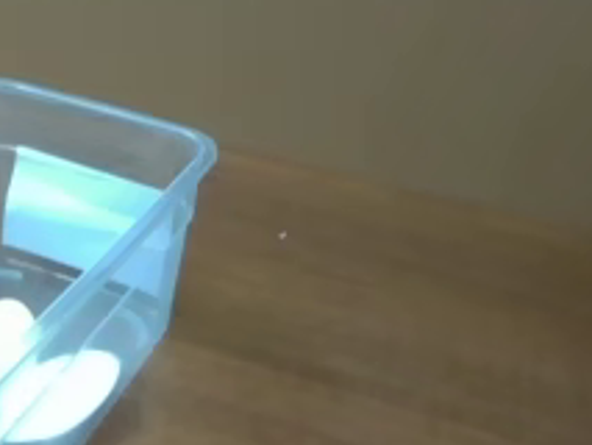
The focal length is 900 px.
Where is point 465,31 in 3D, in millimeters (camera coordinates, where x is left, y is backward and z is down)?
(-106, -579, -121)

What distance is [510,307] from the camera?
1.726 feet

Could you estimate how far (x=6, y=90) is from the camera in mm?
416

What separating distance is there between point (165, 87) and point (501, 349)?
29.1cm

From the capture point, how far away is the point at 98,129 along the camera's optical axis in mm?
416

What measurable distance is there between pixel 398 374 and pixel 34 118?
214mm

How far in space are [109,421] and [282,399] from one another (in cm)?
8.0

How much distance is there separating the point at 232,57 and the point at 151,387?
27.9 cm

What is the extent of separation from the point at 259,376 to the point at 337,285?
0.101 meters

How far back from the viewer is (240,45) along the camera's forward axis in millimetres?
606

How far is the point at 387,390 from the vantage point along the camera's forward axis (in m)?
0.438

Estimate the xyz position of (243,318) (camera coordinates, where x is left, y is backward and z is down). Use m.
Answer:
(0.028, -0.466, 0.048)

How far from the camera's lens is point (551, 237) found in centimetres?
61.1

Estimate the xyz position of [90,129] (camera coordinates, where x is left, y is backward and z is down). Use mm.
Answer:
(98, -417, -44)

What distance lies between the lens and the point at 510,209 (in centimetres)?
63.4

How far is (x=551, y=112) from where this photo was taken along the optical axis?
59.7cm

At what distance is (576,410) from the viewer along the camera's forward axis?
45.5 cm

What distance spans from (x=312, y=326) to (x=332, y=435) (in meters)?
0.079
